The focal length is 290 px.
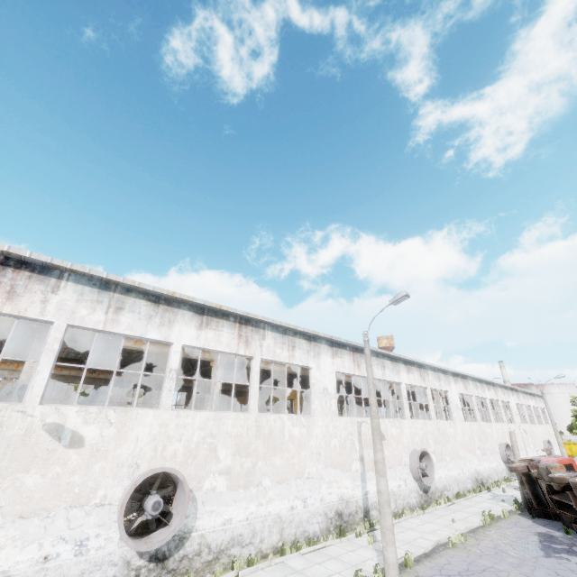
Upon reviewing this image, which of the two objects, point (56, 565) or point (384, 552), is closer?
point (56, 565)

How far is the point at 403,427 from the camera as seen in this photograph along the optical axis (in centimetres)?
2075

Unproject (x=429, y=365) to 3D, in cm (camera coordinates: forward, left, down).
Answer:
(2584, -1264, 691)

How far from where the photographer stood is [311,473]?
14.5 metres

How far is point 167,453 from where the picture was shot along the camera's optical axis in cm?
1073

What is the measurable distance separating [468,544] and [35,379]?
19141 millimetres

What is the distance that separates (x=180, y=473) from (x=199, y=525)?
2302 mm

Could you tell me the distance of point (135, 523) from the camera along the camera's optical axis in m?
9.29

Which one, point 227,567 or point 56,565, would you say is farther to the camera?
point 227,567

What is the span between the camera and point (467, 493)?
22.3m

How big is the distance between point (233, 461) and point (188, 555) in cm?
316

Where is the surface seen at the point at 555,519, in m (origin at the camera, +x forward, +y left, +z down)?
(16.97, -15.72, 13.60)

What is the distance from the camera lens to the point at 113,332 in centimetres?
1092

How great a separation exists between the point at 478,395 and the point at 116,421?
35019 millimetres

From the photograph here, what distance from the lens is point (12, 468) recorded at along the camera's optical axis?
816 centimetres

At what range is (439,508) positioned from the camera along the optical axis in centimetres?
1920

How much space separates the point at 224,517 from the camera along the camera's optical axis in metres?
11.3

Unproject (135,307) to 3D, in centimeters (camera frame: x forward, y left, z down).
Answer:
(1169, 619, 79)

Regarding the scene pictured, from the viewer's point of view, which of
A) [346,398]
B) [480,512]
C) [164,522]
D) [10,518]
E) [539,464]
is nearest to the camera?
[10,518]

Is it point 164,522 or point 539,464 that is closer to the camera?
point 164,522

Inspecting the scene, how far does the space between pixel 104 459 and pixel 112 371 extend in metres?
19.2

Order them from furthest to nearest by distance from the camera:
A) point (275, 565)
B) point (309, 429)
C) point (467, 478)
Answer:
point (467, 478) > point (309, 429) > point (275, 565)

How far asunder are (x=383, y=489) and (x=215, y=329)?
9472 mm
